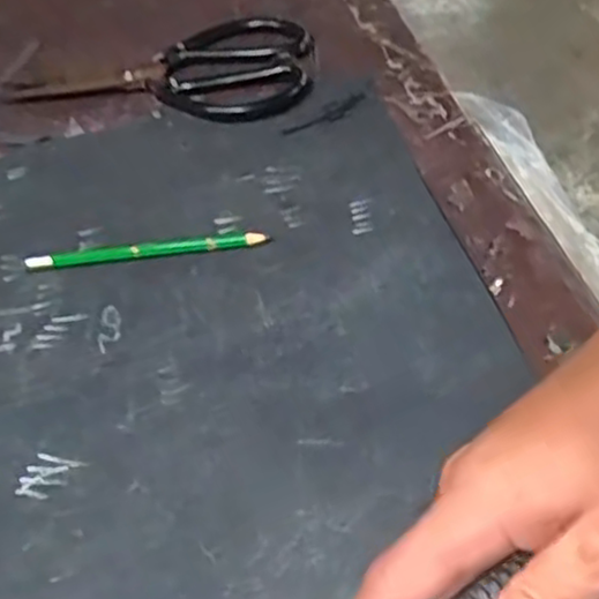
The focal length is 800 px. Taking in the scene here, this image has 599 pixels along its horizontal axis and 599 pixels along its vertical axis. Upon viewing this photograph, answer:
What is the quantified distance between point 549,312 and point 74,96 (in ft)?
1.270

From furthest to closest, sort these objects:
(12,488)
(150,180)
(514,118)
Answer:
(514,118), (150,180), (12,488)

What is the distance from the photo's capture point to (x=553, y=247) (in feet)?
1.438

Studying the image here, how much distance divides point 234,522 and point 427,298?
5.89 inches

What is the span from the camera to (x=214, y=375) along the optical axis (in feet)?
1.317

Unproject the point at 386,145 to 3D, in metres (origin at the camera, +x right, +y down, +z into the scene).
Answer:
(0.056, -0.098, 0.519)

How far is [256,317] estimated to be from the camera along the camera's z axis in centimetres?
42.2

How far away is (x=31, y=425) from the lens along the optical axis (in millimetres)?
399

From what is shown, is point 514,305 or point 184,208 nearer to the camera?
point 514,305

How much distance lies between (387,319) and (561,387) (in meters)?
0.150

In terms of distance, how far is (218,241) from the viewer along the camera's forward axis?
1.516 ft

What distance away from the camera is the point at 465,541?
0.811 feet

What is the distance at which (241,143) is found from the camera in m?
0.536

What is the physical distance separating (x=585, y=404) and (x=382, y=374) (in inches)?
5.59

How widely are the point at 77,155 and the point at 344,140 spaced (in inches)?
7.06

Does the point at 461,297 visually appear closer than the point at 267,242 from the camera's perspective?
Yes

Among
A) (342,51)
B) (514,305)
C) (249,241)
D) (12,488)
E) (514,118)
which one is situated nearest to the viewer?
(12,488)

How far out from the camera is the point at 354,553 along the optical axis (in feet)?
1.077

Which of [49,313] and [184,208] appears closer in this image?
[49,313]

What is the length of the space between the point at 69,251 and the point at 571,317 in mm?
288

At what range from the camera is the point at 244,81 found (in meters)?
0.595

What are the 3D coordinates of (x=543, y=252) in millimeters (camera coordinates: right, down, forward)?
(134, -26, 436)

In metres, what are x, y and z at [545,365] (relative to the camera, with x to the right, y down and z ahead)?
(0.121, 0.032, 0.386)
